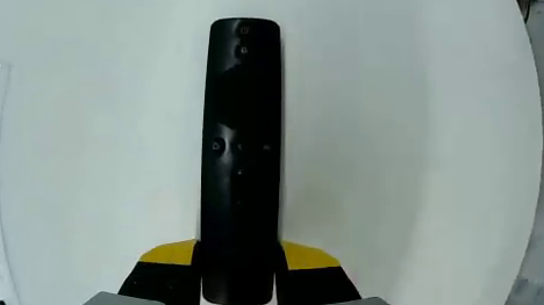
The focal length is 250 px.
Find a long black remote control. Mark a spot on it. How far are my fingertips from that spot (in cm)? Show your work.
Where the fingertips would meet: at (236, 214), depth ≈ 12.4 cm
Long black remote control: at (241, 169), depth ≈ 10.7 cm
Ahead = object depth - fingertip depth = 10.7 - 12.4 = -1.7 cm
Right of the fingertips ≈ 0.2 cm
Down from the fingertips ≈ -2.8 cm
Straight-line distance = sqrt(ahead^2 + right^2 + down^2) = sqrt((-1.7)^2 + 0.2^2 + (-2.8)^2) = 3.3 cm
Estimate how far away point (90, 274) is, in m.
0.121
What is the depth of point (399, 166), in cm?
12.6
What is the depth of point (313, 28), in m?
0.135
